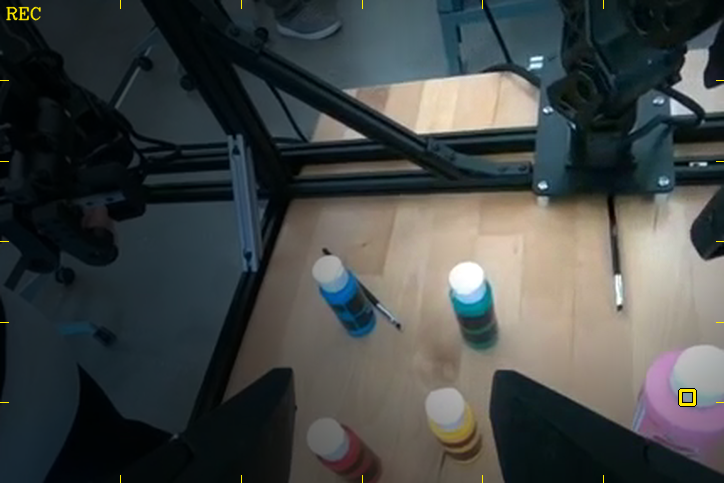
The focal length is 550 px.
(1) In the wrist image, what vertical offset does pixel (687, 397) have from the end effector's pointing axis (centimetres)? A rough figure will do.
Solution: 9 down
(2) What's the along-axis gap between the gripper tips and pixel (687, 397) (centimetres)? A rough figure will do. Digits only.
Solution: 16
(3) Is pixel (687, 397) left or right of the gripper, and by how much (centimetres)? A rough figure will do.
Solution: 17 to the right
